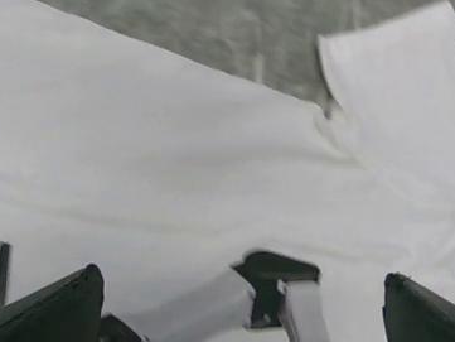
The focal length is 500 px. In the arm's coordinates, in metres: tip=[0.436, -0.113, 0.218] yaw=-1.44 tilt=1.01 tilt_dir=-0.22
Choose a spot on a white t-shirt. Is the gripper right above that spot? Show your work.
White t-shirt: pixel (49, 133)
Spot straight below the gripper: (105, 259)
Gap right in the image ≈ -0.037 m
Gap up in the image ≈ 0.080 m
Image right, in the arm's axes = (cos(yaw), sin(yaw)) = (cos(-1.44), sin(-1.44)) = (0.130, -0.991)
Image up, in the arm's axes = (-sin(yaw), cos(yaw)) = (0.991, 0.130)
Move = gap right × image right + gap up × image up = -0.037 × (0.130, -0.991) + 0.080 × (0.991, 0.130) = (0.074, 0.047) m
Target = tip + move = (0.436, -0.113) + (0.074, 0.047) = (0.510, -0.066) m
Distance to move = √(0.074² + 0.047²) = 0.088 m
Lined up (within 0.02 m)? 0.088 ≥ 0.02, so no
